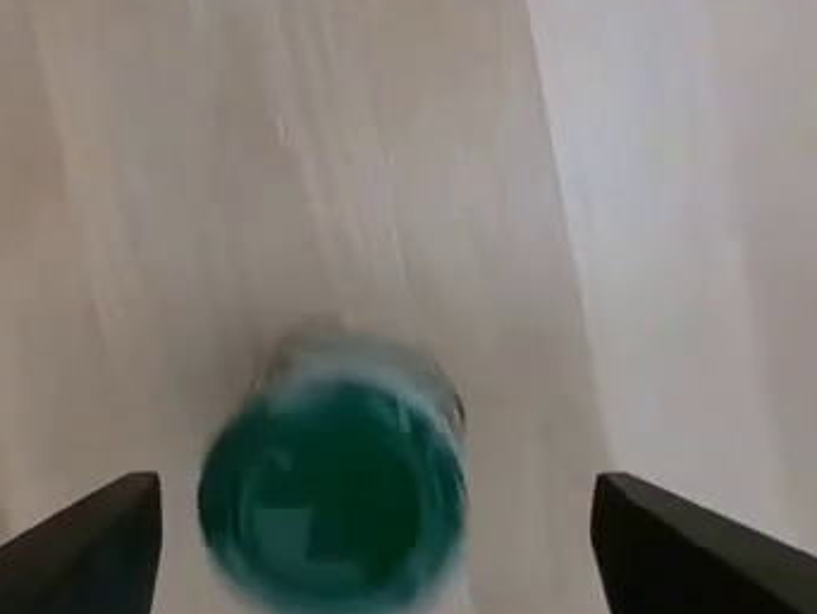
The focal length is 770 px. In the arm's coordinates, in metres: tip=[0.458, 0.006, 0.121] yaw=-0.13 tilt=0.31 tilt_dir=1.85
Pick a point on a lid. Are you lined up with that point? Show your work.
Lid: pixel (330, 502)
Where the gripper would land: (379, 476)
Error right in the picture ≈ -0.008 m
Error up in the picture ≈ -0.005 m
Picture right, in the arm's axes = (cos(yaw), sin(yaw)) = (cos(-0.13), sin(-0.13)) = (0.992, -0.130)
Picture up, in the arm's axes = (-sin(yaw), cos(yaw)) = (0.130, 0.992)
Move = error right * picture right + error up * picture up = -0.008 * (0.992, -0.130) + (-0.005) * (0.130, 0.992) = (-0.009, -0.004) m
New position = tip + move = (0.458, 0.006) + (-0.009, -0.004) = (0.449, 0.002) m
Distance to move = sqrt((-0.009)^2 + (-0.004)^2) = 0.010 m
Lined up (within 0.02 m)? 0.010 < 0.02, so yes
